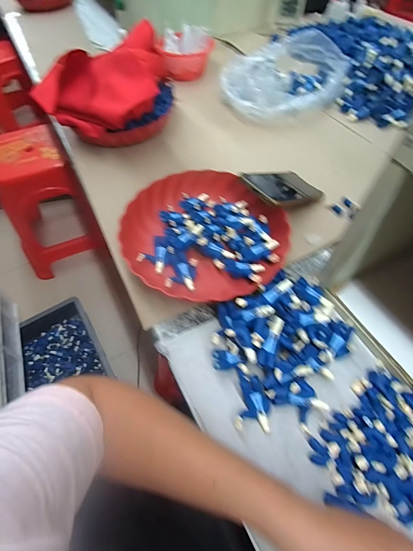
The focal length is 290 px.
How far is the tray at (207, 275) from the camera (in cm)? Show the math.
Endpoints: (118, 236), (290, 236)
Physical size ≈ 26.5 cm
Size in the image = 290 - 118 = 172 px
Depth = focal length × physical size / size in the image = 290 × 26.5 / 172 = 44.7 cm
